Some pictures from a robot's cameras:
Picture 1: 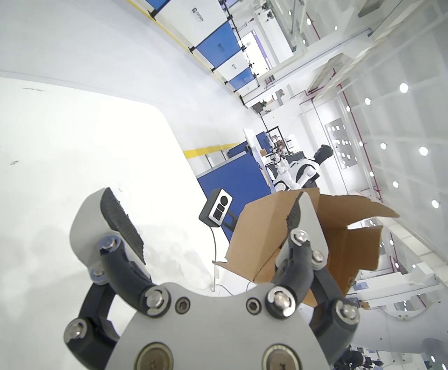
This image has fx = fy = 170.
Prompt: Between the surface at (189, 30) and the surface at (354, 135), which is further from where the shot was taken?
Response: The surface at (354, 135).

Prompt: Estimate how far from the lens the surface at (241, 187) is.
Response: 1.13 metres.

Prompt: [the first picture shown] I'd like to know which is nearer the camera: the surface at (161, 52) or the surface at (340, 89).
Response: The surface at (161, 52).

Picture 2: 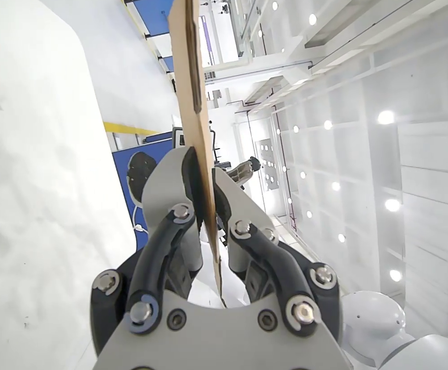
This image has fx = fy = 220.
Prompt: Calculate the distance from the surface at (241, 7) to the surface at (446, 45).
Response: 5.39 metres.

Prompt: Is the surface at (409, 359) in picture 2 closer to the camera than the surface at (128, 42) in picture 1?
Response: Yes.

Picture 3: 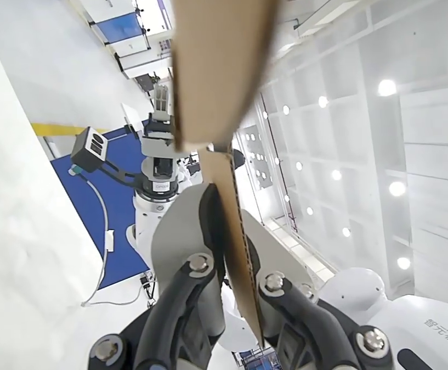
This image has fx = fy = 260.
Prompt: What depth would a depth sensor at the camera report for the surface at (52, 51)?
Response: 2.99 metres.

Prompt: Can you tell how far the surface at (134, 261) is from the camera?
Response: 1.24 metres.

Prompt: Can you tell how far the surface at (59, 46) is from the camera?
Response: 3.22 metres.

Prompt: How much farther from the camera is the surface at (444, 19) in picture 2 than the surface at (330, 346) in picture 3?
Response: 2.29 metres.

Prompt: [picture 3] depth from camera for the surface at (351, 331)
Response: 0.07 metres.

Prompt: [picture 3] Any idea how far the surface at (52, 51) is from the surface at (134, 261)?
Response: 2.85 metres.

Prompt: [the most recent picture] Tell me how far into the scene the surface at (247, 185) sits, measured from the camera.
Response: 7.38 metres.

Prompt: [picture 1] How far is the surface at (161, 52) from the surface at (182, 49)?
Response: 1.19 metres.

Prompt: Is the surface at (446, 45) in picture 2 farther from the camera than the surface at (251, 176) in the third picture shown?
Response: No.

